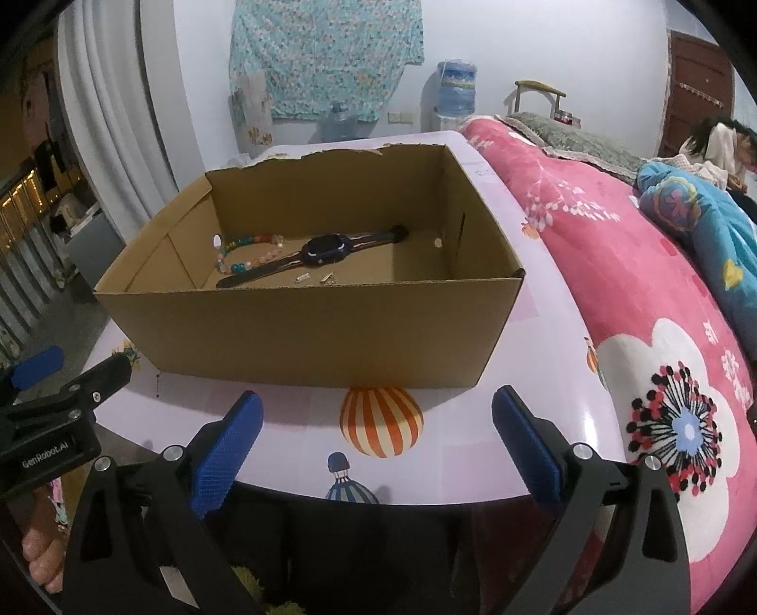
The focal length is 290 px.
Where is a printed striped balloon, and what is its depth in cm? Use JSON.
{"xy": [382, 421], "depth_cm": 19.9}
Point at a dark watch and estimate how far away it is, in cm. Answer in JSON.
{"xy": [327, 248], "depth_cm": 31.2}
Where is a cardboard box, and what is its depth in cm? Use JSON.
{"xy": [416, 314], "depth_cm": 14.6}
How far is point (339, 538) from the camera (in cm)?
14.5
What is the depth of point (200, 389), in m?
0.220
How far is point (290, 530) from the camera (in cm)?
14.8
